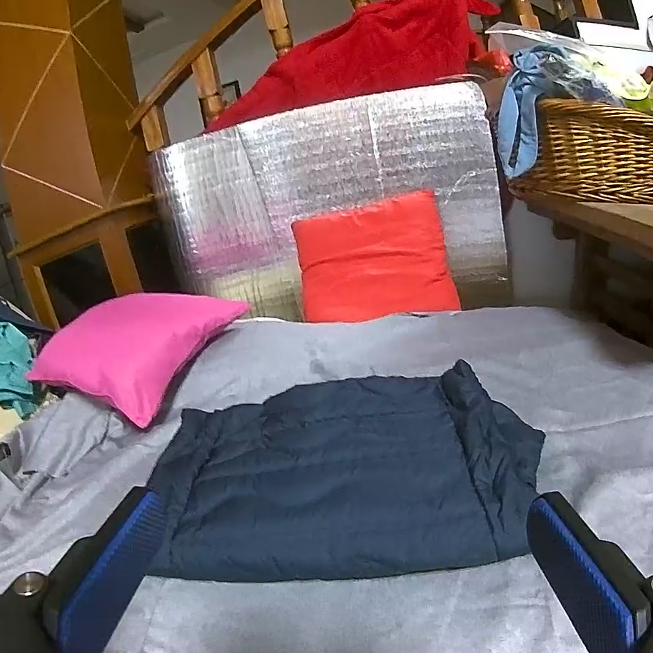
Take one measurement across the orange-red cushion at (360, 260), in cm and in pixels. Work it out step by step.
True size ≈ 39.6 cm
Opposite edges: (300, 269), (446, 249)
Size in the image = √((446 − 300)² + (269 − 249)²) = 147 px
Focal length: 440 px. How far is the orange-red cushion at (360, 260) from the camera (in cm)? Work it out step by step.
Distance from the camera = focal length × true size ÷ size in the image = 440 × 39.6 ÷ 147 = 118.5 cm
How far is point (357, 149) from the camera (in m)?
1.108
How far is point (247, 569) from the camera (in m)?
0.414
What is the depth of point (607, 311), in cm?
112.2
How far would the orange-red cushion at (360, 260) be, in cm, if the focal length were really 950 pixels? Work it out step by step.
Distance from the camera = focal length × true size ÷ size in the image = 950 × 39.6 ÷ 147 = 255.9 cm
